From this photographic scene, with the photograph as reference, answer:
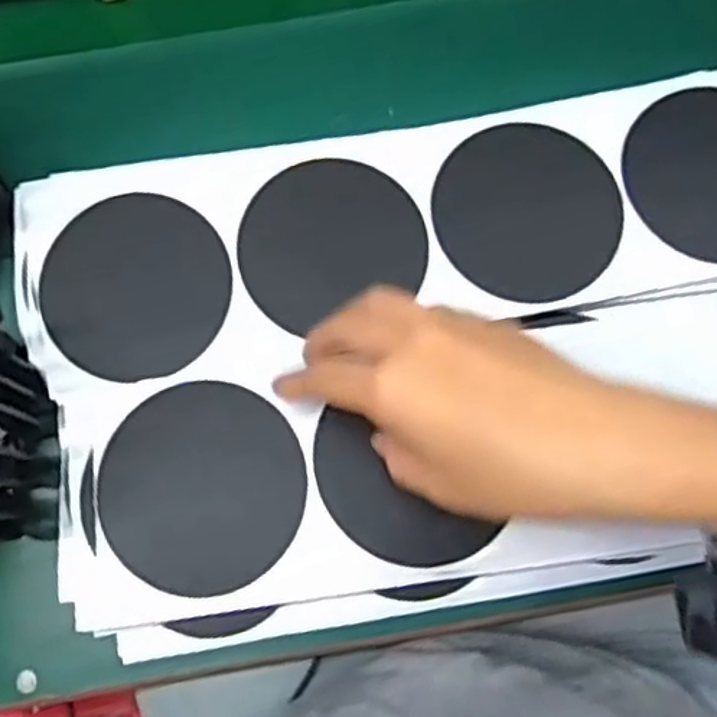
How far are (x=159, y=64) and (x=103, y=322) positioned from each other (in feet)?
0.637

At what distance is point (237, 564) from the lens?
0.411m

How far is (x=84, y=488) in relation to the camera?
408 mm

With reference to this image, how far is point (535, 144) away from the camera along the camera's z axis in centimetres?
44.8

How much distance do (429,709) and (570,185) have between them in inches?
10.72

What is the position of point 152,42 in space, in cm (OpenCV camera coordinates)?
(-13.1, -20.0, 52.5)

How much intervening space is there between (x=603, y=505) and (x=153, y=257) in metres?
0.244

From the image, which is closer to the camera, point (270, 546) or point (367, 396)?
point (367, 396)

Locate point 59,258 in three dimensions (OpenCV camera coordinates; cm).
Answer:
(-15.2, -5.2, 43.1)

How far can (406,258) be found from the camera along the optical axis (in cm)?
44.1

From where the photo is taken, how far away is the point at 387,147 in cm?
48.8

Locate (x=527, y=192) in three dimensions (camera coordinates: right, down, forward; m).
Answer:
(0.085, -0.086, 0.445)

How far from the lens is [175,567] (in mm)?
408

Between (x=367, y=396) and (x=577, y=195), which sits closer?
(x=367, y=396)

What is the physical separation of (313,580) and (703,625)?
0.587ft

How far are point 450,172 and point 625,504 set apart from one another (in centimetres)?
19.7

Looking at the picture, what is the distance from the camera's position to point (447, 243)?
1.450 ft

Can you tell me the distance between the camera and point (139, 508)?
41.0 centimetres

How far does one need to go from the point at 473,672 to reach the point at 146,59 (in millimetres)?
397

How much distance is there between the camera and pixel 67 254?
1.415 ft
